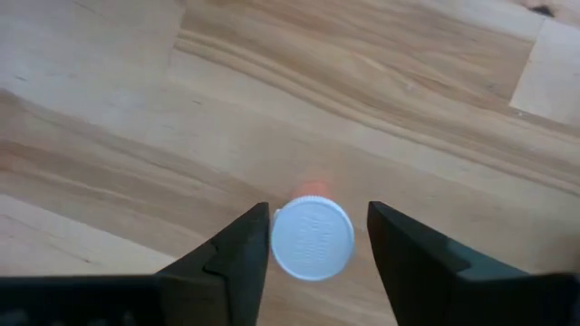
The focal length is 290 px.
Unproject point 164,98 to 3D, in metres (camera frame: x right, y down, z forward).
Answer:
(-0.069, -0.034, 0.154)

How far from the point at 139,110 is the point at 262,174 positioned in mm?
74

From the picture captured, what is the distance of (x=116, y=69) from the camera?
15.4cm

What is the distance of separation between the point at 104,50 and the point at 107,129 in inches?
1.63

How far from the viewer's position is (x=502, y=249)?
0.151m

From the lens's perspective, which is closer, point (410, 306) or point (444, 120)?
point (410, 306)

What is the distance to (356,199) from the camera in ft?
0.501

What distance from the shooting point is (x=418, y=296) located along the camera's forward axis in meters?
0.072

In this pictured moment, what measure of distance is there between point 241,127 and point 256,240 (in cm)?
8.5

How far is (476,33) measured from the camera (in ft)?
0.472

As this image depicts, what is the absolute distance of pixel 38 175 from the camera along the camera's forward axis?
0.526 feet

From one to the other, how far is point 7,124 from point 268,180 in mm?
147

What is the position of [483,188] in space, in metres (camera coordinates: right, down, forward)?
(0.096, 0.013, 0.149)

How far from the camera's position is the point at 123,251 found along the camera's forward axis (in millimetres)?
161

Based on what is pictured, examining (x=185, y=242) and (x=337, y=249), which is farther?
(x=185, y=242)

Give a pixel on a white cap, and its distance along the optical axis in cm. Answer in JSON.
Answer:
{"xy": [313, 236], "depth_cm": 8.9}

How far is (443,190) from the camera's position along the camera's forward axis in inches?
5.91

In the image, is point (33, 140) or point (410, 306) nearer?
point (410, 306)
